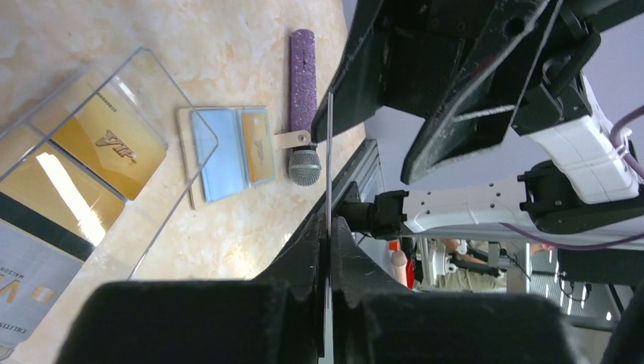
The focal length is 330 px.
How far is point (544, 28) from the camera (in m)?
0.149
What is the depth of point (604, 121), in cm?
32.8
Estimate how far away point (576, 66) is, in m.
0.237
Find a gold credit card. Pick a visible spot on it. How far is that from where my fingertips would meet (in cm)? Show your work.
Where the fingertips would meet: pixel (327, 224), depth ≈ 14.9 cm
Gold credit card: pixel (256, 125), depth ≈ 42.3 cm
Forward = object depth - fingertip depth = 42.3 - 14.9 = 27.4 cm
Right of the fingertips ≈ -9.2 cm
Down from the fingertips ≈ -9.2 cm
Distance = √(forward² + right² + down²) = √(27.4² + (-9.2)² + (-9.2)²) = 30.3 cm
